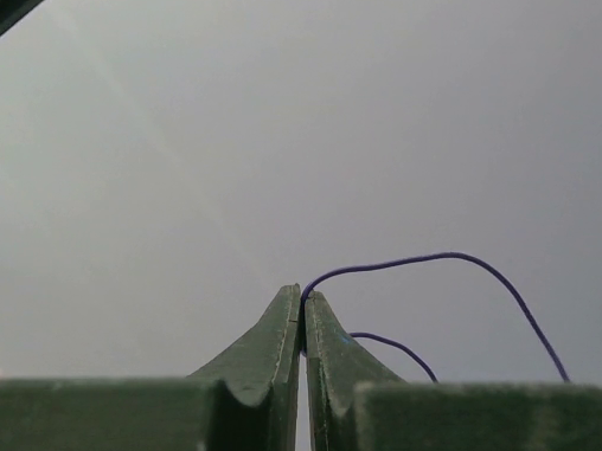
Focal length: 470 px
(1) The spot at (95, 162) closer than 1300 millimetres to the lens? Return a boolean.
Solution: true
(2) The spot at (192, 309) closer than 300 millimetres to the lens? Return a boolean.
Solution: false
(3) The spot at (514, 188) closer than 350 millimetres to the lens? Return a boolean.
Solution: false
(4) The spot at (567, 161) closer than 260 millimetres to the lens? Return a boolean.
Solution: false
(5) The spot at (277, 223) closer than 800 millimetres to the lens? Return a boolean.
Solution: true
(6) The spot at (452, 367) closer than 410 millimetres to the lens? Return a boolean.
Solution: false
